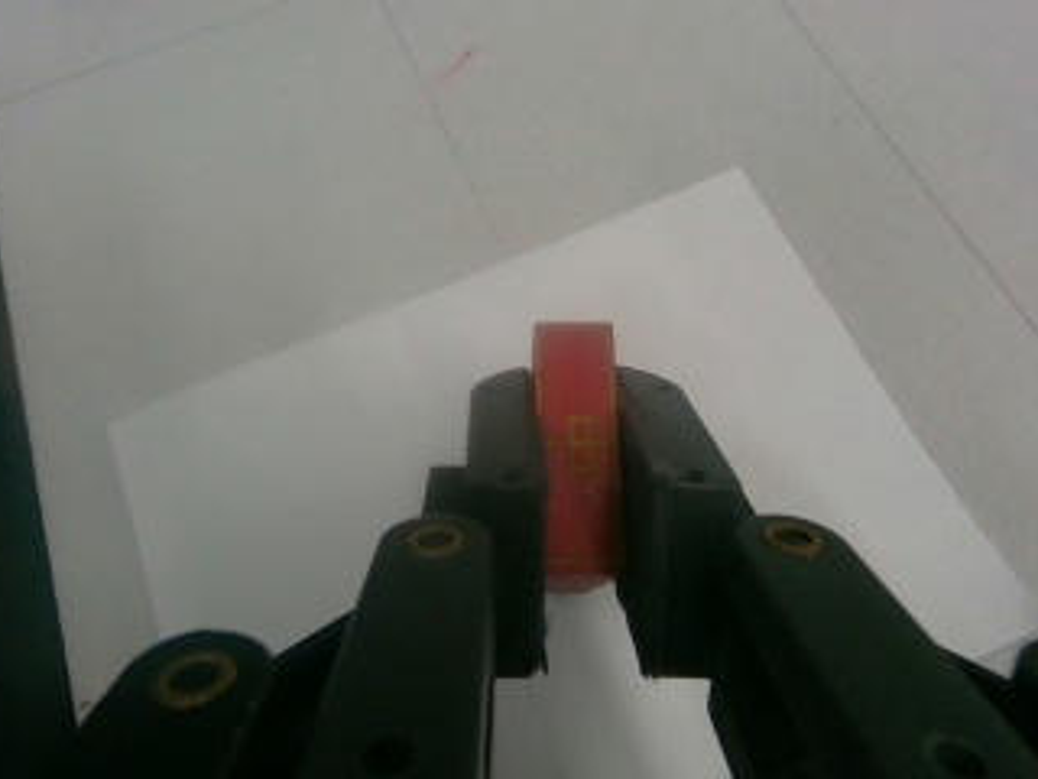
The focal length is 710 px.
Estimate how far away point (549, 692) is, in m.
0.124
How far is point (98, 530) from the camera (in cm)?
13.9
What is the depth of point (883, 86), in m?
0.165
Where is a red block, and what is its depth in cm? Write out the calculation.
Position in the image: (572, 345)
Edges: (573, 321), (584, 587)
Size in pixels = √((584 - 573)² + (587 - 321)²) = 266 px
Real size ≈ 3.6 cm
Depth = focal length · real size / size in pixels = 710 · 3.6 / 266 = 9.6 cm
